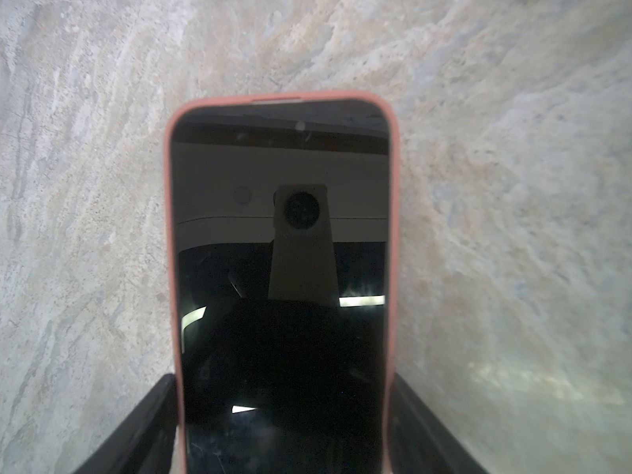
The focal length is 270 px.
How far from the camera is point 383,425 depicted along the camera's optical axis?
95 millimetres

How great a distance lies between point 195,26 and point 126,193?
0.282 ft

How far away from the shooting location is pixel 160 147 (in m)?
0.126

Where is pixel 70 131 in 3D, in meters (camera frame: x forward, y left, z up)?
(0.141, 0.148, 0.060)

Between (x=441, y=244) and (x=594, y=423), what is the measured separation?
63 mm

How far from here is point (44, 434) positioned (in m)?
0.153

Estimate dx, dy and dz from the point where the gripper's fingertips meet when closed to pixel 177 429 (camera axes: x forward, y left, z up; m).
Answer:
(0.000, 0.037, -0.017)

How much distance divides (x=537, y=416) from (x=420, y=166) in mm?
83

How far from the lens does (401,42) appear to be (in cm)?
10.0

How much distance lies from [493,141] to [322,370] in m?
0.091

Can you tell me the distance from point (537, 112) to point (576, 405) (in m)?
0.084

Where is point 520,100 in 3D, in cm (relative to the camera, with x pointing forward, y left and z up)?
(9.3, -6.3, 4.0)

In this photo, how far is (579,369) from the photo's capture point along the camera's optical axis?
0.091 meters

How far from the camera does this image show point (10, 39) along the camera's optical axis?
15.3cm

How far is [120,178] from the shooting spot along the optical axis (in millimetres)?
132

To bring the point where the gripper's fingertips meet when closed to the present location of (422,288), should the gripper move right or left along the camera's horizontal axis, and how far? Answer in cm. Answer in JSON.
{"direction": "right", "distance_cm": 5.1}

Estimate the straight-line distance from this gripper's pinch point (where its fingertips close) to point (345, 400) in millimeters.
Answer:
24

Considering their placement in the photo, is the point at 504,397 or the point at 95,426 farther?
the point at 95,426

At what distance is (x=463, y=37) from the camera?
0.096m

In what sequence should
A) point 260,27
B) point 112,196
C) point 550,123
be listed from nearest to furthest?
point 550,123
point 260,27
point 112,196

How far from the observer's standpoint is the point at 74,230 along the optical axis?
0.465ft

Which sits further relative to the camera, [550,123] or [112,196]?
[112,196]

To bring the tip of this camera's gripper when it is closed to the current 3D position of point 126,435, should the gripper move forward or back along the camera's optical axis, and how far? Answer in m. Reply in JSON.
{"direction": "back", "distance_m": 0.033}

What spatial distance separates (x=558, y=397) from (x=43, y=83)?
28.7 cm

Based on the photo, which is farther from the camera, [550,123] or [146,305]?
[146,305]

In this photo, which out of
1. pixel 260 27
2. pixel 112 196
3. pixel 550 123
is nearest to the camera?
pixel 550 123

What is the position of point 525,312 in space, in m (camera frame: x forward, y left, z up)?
(0.094, -0.065, -0.022)
